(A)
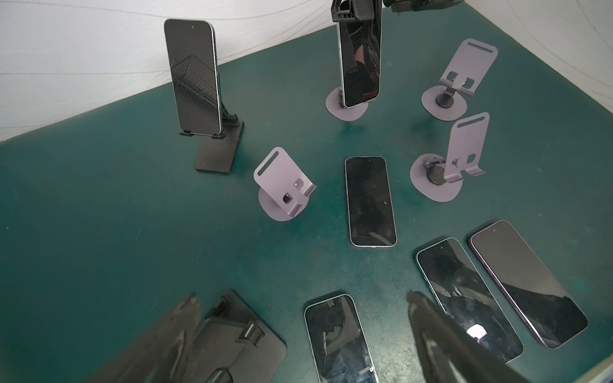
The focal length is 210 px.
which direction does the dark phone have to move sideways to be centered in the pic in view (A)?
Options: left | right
right
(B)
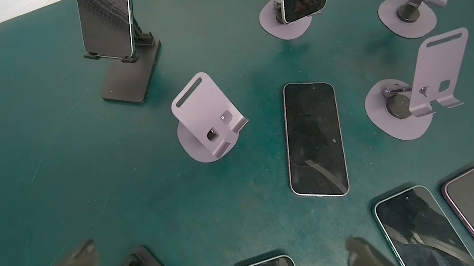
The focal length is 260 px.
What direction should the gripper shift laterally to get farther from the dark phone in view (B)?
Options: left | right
left
